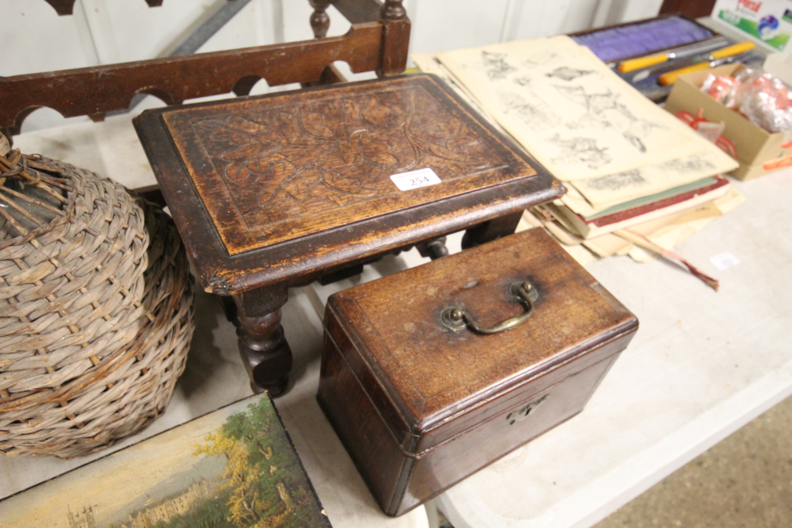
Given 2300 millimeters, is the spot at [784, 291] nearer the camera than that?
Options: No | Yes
Yes

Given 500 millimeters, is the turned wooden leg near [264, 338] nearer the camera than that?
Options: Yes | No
No

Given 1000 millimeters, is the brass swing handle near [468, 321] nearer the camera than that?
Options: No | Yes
Yes

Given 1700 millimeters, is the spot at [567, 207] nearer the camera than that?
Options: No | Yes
Yes

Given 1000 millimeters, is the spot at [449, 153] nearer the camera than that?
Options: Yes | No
Yes

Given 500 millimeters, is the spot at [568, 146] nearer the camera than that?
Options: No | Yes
No

